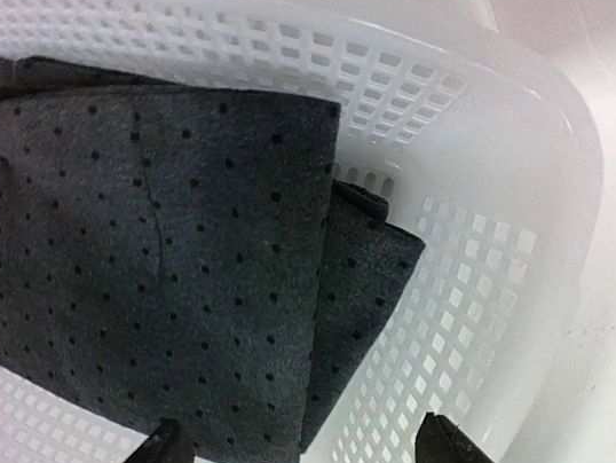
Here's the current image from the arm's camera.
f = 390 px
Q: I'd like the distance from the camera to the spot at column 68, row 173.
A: Approximately 162 mm.
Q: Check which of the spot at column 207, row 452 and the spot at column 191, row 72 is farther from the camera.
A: The spot at column 207, row 452.
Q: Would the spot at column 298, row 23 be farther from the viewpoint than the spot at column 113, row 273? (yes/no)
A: No.
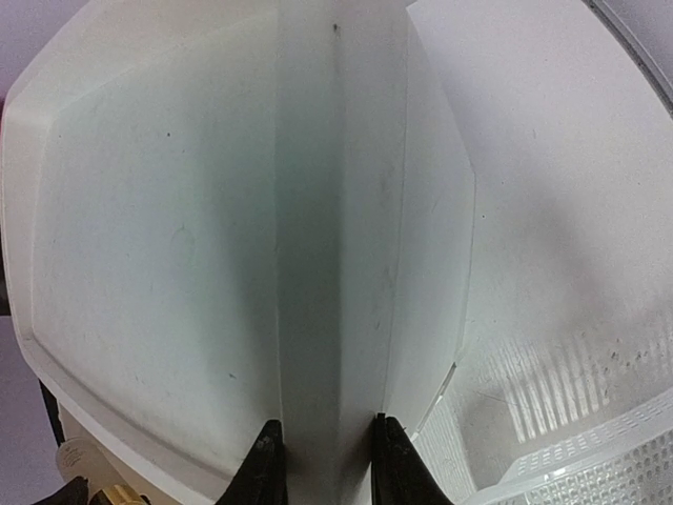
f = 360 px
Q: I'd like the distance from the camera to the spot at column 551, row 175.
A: Approximately 264 mm.
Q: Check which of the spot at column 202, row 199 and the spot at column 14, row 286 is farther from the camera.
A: The spot at column 14, row 286.
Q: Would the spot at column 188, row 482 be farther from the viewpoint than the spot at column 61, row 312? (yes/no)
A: No.
